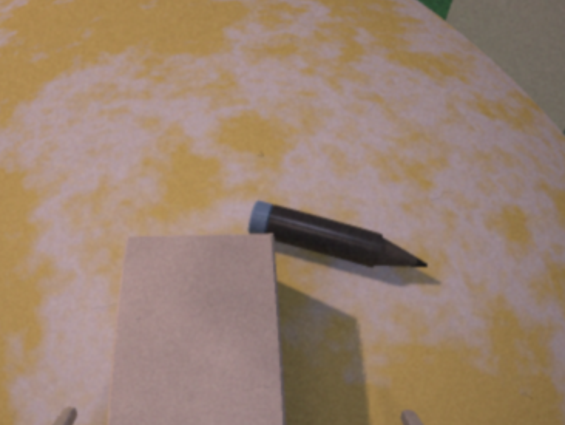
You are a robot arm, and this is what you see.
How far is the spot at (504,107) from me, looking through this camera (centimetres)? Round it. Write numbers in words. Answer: twenty-nine centimetres
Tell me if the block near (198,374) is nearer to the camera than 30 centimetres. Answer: yep
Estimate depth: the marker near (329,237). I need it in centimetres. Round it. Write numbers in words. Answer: seventeen centimetres
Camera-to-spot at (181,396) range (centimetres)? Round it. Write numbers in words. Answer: ten centimetres
